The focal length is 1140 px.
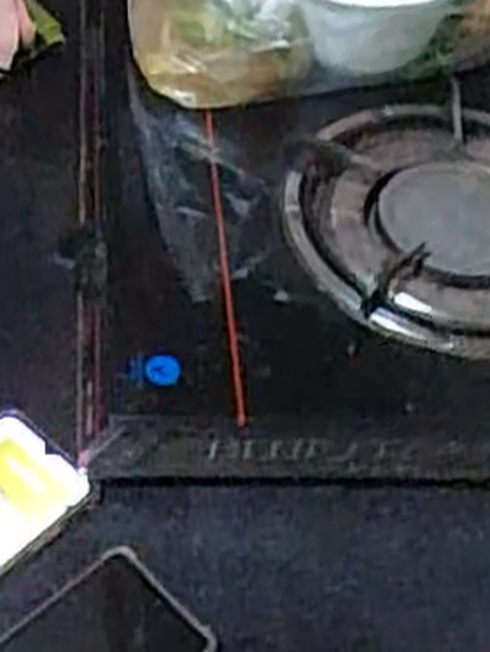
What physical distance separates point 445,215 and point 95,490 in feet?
0.858

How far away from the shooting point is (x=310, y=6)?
68.8cm

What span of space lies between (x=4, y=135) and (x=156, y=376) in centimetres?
36.3

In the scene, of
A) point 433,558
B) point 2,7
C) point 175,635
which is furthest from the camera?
point 2,7

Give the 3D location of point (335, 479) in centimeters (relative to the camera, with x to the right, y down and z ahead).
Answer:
(5.0, 8.7, 65.9)

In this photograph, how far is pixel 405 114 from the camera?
74.5cm

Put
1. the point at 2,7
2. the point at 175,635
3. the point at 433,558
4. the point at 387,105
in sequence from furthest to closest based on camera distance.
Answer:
1. the point at 2,7
2. the point at 387,105
3. the point at 433,558
4. the point at 175,635

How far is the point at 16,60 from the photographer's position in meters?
0.886

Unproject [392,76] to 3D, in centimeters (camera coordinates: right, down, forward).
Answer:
(9.7, -16.5, 76.0)

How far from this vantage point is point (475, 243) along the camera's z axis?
2.249ft

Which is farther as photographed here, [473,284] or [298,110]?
[298,110]

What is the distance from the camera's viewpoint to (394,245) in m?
0.674

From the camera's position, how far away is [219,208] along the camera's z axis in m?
0.822

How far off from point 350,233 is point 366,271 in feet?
0.097

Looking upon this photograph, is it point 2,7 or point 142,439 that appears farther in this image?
point 2,7

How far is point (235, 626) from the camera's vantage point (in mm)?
614

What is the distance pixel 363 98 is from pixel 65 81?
0.242m

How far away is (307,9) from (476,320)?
0.690ft

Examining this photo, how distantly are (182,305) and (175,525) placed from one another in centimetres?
33.3

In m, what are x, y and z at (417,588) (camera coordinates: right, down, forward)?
(0.092, 0.142, 0.641)

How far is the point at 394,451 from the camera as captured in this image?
0.637 m

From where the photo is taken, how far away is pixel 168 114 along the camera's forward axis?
769 mm
